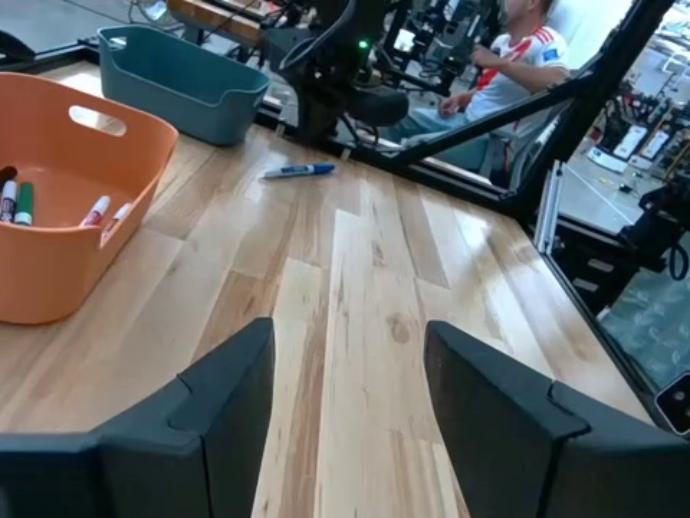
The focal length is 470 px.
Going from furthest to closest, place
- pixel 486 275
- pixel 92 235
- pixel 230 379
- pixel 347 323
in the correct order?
pixel 486 275, pixel 347 323, pixel 92 235, pixel 230 379

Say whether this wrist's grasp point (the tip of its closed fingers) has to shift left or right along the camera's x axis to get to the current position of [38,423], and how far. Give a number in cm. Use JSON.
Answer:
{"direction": "left", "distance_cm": 15.6}

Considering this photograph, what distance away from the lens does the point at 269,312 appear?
35.9 cm

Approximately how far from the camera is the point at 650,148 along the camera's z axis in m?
3.32

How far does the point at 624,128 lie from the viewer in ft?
10.95

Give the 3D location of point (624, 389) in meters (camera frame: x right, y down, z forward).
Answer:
(0.271, 0.127, 0.465)

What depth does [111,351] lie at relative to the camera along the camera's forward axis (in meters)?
0.27

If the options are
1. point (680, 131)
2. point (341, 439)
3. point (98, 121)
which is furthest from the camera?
point (680, 131)

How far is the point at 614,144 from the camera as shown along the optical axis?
3385 millimetres

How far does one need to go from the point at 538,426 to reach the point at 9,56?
2.256 feet

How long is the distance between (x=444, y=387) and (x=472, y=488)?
19mm

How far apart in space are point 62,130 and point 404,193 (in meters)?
0.46

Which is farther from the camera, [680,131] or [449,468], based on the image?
[680,131]

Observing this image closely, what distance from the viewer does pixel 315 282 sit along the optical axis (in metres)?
0.42

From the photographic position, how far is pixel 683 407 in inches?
16.35

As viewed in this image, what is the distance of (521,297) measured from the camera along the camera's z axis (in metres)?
0.55

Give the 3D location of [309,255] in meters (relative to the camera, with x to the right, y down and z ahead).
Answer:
(-0.035, -0.003, 0.452)

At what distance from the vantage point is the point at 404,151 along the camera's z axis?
752 mm

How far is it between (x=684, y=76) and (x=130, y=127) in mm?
3827

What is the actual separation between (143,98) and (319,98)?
0.23 m

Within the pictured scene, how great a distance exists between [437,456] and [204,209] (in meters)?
0.30

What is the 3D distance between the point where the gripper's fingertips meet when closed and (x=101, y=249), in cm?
21.9

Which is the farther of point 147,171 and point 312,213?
point 312,213

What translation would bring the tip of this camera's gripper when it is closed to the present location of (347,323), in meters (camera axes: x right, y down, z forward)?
(-0.002, 0.033, 0.277)

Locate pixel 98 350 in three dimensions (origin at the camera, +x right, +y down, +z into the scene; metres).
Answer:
(-0.148, 0.055, 0.269)

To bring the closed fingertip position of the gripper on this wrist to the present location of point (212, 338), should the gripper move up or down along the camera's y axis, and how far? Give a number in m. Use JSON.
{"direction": "down", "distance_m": 0.034}
